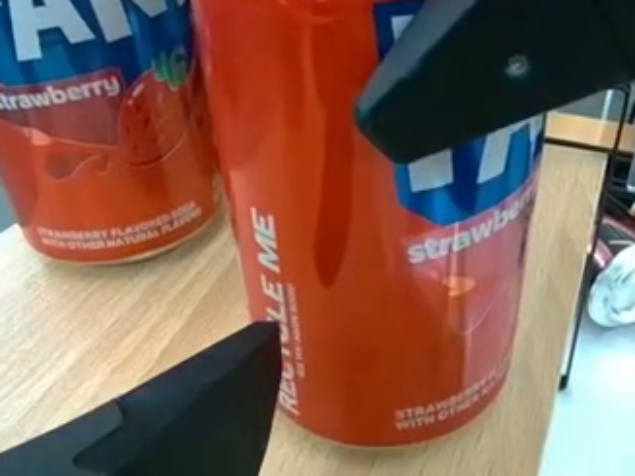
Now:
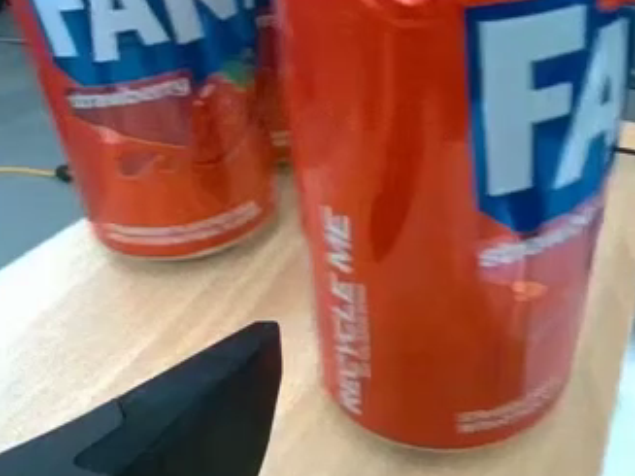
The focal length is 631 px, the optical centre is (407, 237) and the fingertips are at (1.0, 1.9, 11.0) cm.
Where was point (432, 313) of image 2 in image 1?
[363, 311]
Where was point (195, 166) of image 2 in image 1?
[130, 167]
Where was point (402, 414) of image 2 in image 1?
[340, 413]
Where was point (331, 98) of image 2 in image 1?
[250, 95]
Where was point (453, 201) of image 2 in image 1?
[377, 198]
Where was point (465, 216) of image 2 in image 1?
[390, 213]
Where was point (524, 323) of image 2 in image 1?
[458, 318]
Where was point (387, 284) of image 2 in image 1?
[316, 283]
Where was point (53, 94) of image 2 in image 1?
out of view
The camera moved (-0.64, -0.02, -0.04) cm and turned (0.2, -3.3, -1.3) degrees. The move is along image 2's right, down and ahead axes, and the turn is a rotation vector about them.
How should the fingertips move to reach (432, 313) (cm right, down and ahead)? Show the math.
In image 1: (363, 311)
Lens distortion: small
Corrected for the turn = (363, 311) rotated by (-0.2, 3.3, 1.3) degrees = (398, 312)
Disparity in x = 398 − 432 = -34 px
Pixels from centre = 398 − 407 = -9 px
Depth = (focal length × move right − pixels from centre × move ahead) ÷ disparity = (631 × (-0.64) − (-9) × (-0.04)) ÷ (-34) = (-403.84 − 0.36) ÷ (-34) = -404.2 ÷ (-34) = 11.9 cm
Right of the camera = (x − centre x) × depth ÷ focal length = (432 − 407) × 11.9 ÷ 631 = 0.5 cm
Down from the camera = (y − centre y) × depth ÷ focal length = (313 − 237) × 11.9 ÷ 631 = 1.4 cm
Offset = (right, down, depth) − fingertips = (0.5, 1.4, 11.9) − (1.0, 1.9, 11.0) = (-0.5, -0.5, 0.9) cm
If I closed now, would that point be between the fingertips? maybe
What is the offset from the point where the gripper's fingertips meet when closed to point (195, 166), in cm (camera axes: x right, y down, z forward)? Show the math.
In image 1: (130, 167)
Lens distortion: small
Corrected for the turn = (130, 167) rotated by (-0.2, 3.3, 1.3) degrees = (174, 165)
Disparity in x = 174 − 195 = -21 px
Pixels from centre = 174 − 407 = -233 px
Depth = (focal length × move right − pixels from centre × move ahead) ÷ disparity = (631 × (-0.64) − (-233) × (-0.04)) ÷ (-21) = (-403.84 − 9.32) ÷ (-21) = -413.16 ÷ (-21) = 19.7 cm
Right of the camera = (x − centre x) × depth ÷ focal length = (195 − 407) × 19.7 ÷ 631 = -6.6 cm
Down from the camera = (y − centre y) × depth ÷ focal length = (166 − 237) × 19.7 ÷ 631 = -2.2 cm
Offset = (right, down, depth) − fingertips = (-6.6, -2.2, 19.7) − (1.0, 1.9, 11.0) = (-7.6, -4.1, 8.7) cm
If I closed now, would that point be between the fingertips? no
